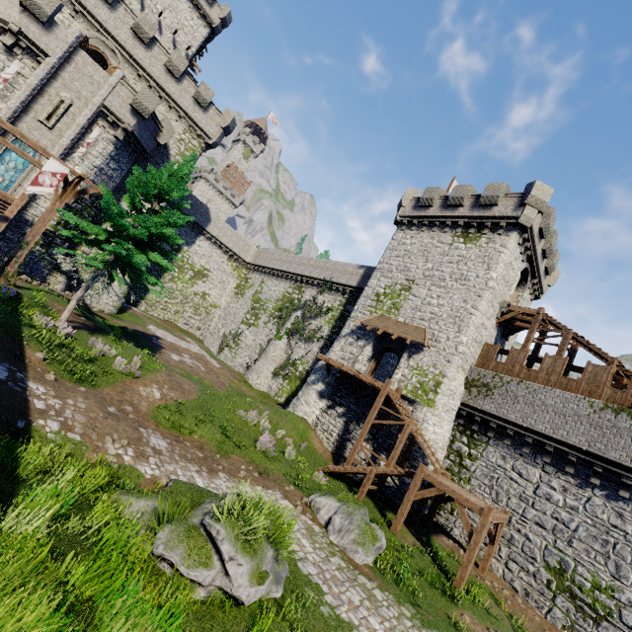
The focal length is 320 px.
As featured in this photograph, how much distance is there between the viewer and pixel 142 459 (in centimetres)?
935

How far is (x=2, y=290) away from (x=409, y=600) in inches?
752

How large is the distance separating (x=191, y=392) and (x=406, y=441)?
12.9 m

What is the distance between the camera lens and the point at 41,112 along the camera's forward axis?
21.6 meters

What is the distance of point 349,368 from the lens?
2189 centimetres

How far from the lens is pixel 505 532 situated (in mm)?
16203

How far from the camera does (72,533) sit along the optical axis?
4.90 metres

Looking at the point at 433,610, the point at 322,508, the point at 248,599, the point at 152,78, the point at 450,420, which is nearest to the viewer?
the point at 248,599

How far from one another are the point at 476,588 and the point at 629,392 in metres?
11.8

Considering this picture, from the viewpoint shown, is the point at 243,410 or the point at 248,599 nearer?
the point at 248,599

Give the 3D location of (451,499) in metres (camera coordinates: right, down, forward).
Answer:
(7.25, 9.78, 16.88)

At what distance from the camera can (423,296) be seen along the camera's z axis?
23.7 metres

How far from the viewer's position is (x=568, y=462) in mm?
15656

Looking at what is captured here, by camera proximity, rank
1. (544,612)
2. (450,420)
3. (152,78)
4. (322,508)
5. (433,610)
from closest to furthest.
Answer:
(433,610)
(322,508)
(544,612)
(450,420)
(152,78)

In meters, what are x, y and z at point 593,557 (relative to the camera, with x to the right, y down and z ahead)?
(11.93, 10.36, 13.56)

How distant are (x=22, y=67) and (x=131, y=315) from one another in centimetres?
1958

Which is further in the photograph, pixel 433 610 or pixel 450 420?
pixel 450 420

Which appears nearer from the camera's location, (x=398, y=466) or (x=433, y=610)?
(x=433, y=610)

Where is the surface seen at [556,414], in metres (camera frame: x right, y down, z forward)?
(12.72, 5.20, 16.72)

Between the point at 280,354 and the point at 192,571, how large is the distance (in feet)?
92.5

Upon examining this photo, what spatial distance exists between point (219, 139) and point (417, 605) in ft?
124

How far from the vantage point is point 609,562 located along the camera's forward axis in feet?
43.2

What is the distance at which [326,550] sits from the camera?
406 inches
